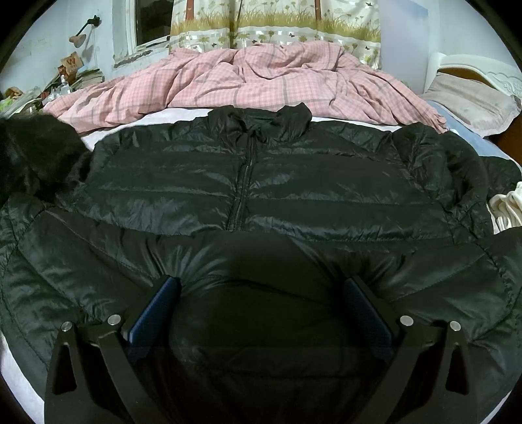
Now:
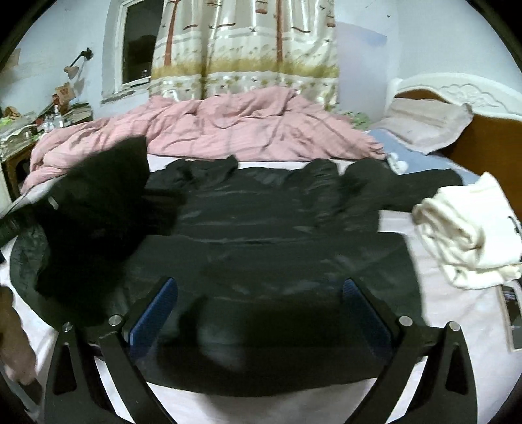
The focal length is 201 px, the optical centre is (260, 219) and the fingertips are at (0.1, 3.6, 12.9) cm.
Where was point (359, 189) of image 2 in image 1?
[456, 169]
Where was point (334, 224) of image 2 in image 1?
[463, 211]
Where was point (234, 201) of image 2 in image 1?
[327, 164]
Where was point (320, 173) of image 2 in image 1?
[425, 140]
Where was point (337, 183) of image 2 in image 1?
[444, 158]
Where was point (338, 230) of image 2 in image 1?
[470, 220]
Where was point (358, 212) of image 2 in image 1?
[478, 198]
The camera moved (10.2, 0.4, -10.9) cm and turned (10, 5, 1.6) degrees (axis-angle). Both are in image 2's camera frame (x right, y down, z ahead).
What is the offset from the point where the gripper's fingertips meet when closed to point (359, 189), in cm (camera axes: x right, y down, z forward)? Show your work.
Match in image 1: (456, 169)
Lens distortion: too large to triangulate
Estimated depth ≈ 29.9 cm
Right of the camera ≈ 16.2 cm
Down from the camera ≈ -4.9 cm
From the fingertips = (right, down, depth) - fingertips = (16.2, -4.9, 29.9) - (0.1, 3.6, 12.9) = (16.1, -8.5, 17.0) cm
Would closing now pinch that exact spot? no
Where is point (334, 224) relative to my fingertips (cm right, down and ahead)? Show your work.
Match in image 1: (463, 211)
Lens distortion: too large to triangulate
Estimated depth ≈ 25.9 cm
Right of the camera ≈ 10.0 cm
Down from the camera ≈ 0.6 cm
From the fingertips = (right, down, depth) - fingertips = (10.0, 0.6, 25.9) - (0.1, 3.6, 12.9) = (9.9, -3.0, 13.0) cm
Would closing now pinch that exact spot? no
